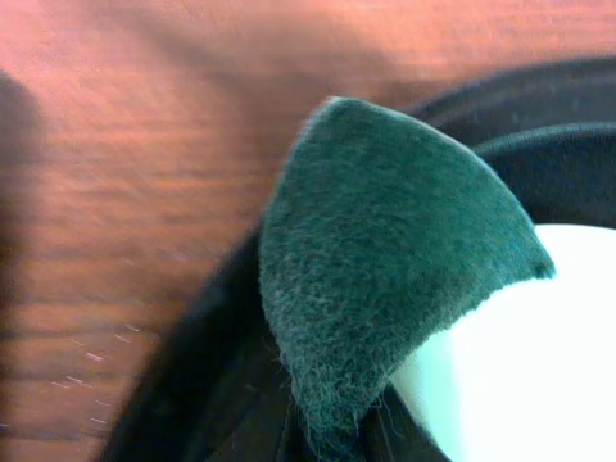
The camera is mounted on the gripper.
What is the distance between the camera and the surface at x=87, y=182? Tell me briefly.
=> About 5.2 inches from the camera.
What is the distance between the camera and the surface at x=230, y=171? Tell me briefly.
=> About 5.4 inches from the camera.
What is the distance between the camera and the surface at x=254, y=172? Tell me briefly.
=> About 5.4 inches from the camera.
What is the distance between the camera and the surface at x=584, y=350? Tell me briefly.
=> About 4.3 inches from the camera.
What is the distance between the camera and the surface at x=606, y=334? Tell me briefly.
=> About 4.3 inches from the camera.
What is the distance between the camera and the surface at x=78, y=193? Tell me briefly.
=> About 5.2 inches from the camera.
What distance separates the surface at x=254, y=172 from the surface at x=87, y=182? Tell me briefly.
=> 2.0 inches
